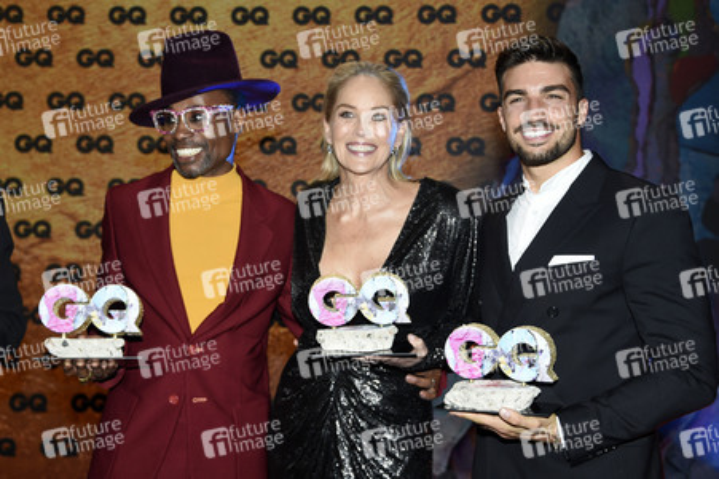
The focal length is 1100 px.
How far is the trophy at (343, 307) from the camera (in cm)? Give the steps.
Edge pixels: (307, 303), (409, 303)
Physical size ≈ 18.2 cm
Apparent size = 409 − 307 = 102 px
Depth = focal length × physical size / apparent size = 1100 × 18.2 / 102 = 196.3 cm
